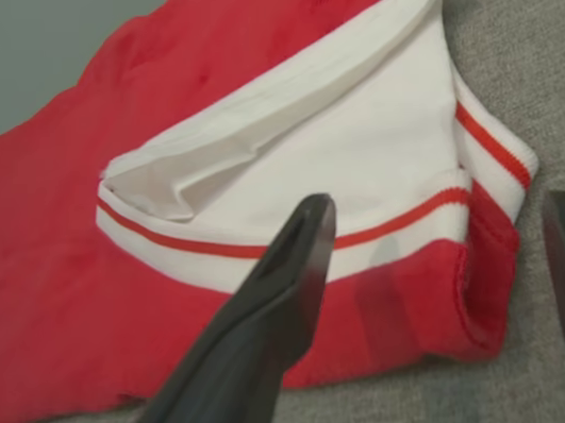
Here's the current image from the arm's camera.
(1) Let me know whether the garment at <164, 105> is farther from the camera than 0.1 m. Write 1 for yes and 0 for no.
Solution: 1
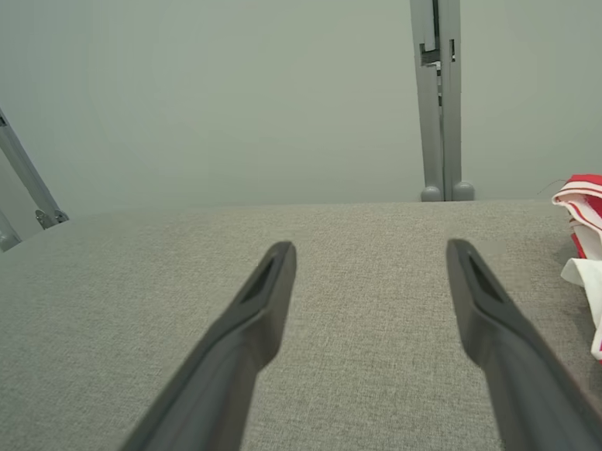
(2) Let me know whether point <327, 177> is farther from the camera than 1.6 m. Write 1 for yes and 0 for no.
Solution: 0
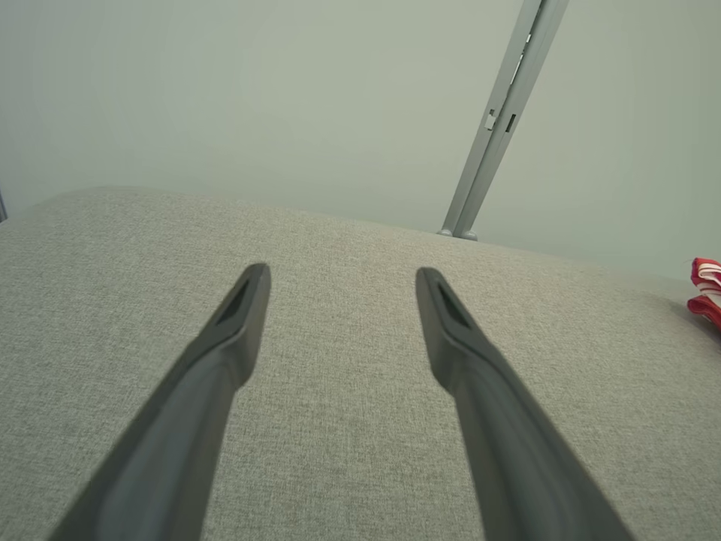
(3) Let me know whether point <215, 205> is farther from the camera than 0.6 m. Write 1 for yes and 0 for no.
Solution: 0
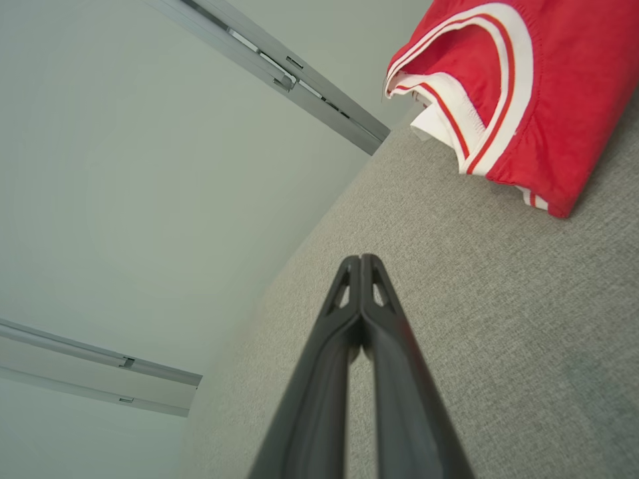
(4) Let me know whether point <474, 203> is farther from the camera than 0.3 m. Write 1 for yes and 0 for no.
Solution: 0
